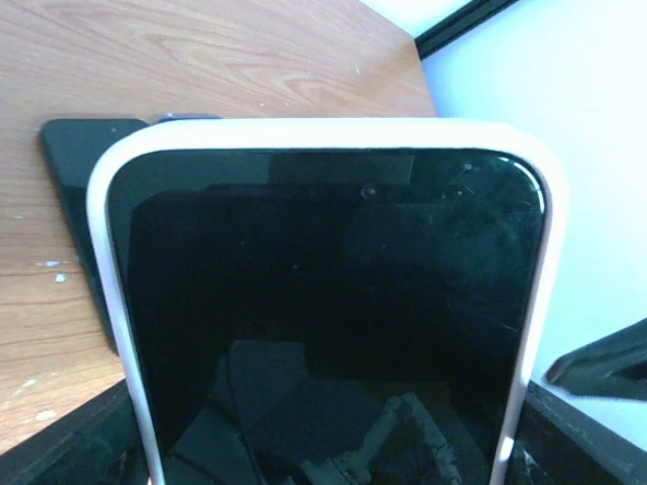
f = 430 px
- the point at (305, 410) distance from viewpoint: 8 cm
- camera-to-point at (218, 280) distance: 7 cm
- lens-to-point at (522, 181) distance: 6 cm
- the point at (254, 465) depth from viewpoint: 8 cm
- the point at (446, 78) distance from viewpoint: 74 cm
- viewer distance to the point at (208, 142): 7 cm
